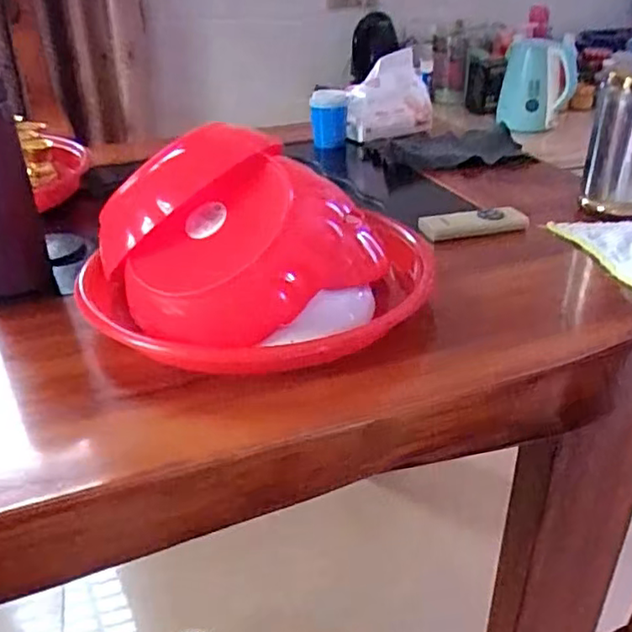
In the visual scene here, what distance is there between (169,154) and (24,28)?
130.2cm

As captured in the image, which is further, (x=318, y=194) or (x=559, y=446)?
(x=559, y=446)

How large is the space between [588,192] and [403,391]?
37.5 centimetres

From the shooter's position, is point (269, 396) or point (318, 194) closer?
point (269, 396)

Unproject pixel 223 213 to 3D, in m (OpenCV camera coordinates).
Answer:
(-0.067, -0.075, 0.466)

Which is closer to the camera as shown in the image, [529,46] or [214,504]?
[214,504]

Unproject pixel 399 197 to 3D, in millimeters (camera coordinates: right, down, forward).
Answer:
(114, -161, 867)

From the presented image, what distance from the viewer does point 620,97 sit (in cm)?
59.9

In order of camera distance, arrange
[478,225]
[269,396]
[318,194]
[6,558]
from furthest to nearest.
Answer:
[478,225] → [318,194] → [269,396] → [6,558]

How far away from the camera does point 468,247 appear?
0.642m

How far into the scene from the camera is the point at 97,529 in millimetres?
371

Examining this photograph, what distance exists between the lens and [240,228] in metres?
0.458

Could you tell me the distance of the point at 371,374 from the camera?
1.481ft

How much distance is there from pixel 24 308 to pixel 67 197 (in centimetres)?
27.6

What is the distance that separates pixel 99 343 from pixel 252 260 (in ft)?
0.453

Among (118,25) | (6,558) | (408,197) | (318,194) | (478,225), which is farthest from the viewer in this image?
(118,25)

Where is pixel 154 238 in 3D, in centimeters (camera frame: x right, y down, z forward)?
(-11.9, -5.7, 46.9)

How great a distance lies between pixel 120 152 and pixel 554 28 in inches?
65.33

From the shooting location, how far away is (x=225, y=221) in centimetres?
46.2

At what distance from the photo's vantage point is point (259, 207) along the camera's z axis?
1.507ft

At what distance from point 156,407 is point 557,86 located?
50.27 inches

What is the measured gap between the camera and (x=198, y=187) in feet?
1.547

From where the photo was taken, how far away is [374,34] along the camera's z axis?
1760 millimetres
